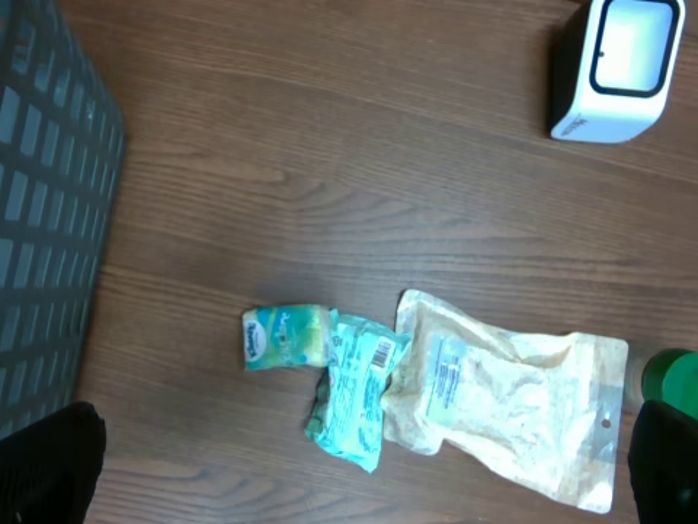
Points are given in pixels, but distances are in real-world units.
[INFO] distance from the spot at (448, 473) to the spot at (98, 297): 36.7 centimetres
[INFO] distance from the spot at (310, 117) to the spot at (460, 271): 20.9 centimetres
[INFO] distance from the spot at (354, 443) to the spot at (580, 287): 27.3 centimetres
[INFO] lens-to-spot at (160, 457) distance: 42.8 centimetres
[INFO] depth reading for the spot at (448, 473): 45.0 centimetres
[INFO] the spot at (98, 297) observed depth: 43.1 centimetres
[INFO] camera depth of the spot at (310, 117): 45.9 centimetres
